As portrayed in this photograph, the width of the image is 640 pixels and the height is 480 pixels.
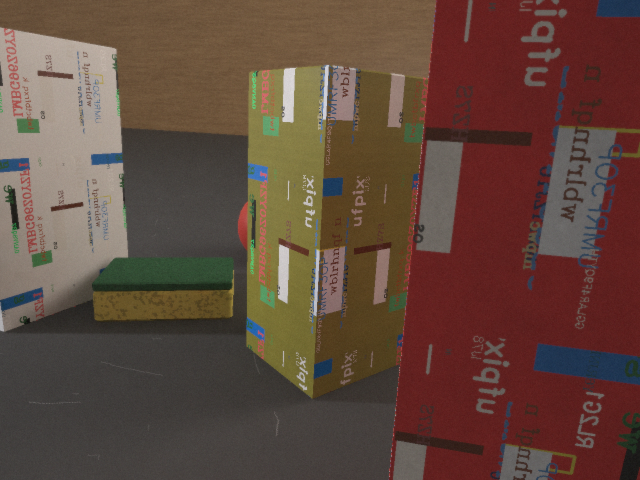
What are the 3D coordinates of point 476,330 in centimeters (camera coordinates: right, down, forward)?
(3.1, 1.8, 9.3)

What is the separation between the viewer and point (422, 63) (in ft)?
8.433

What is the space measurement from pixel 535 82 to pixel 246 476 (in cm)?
16.7

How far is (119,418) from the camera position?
0.693 feet

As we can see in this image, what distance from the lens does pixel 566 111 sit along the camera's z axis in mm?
81

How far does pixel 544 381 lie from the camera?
93 mm

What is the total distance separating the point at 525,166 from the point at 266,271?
0.182 metres

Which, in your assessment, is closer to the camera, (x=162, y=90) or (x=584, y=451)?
(x=584, y=451)

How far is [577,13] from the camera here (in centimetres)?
7.7

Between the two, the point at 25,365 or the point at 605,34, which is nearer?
the point at 605,34

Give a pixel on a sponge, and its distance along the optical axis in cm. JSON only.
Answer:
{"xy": [164, 289], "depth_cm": 30.4}

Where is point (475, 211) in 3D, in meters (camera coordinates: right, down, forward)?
(0.029, -0.005, 0.088)

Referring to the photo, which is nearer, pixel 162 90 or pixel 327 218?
pixel 327 218

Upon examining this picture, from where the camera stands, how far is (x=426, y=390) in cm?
9.9

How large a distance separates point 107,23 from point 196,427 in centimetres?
353.1

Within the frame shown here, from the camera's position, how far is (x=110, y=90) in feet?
1.066

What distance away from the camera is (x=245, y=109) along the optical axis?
9.667 ft

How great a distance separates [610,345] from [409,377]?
0.038 meters
